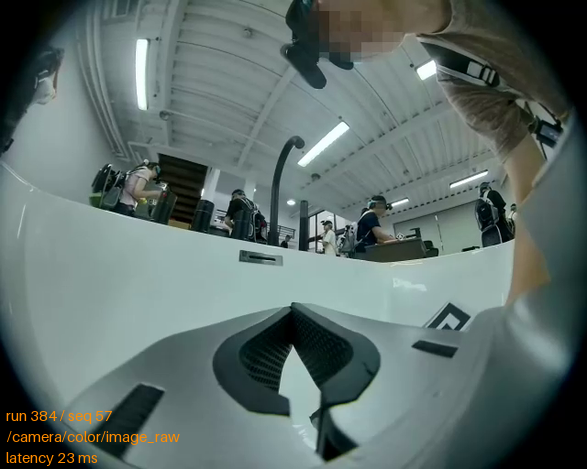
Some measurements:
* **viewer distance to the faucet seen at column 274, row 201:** 42.7 centimeters.
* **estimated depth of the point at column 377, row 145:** 208.0 centimeters.
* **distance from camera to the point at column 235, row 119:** 189.2 centimeters.
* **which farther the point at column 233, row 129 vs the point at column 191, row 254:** The point at column 233, row 129.
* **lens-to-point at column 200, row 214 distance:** 27.8 centimeters.
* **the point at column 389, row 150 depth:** 225.8 centimeters.
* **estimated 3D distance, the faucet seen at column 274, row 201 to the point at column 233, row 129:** 271.1 centimeters.
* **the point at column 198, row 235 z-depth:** 25.5 centimeters.
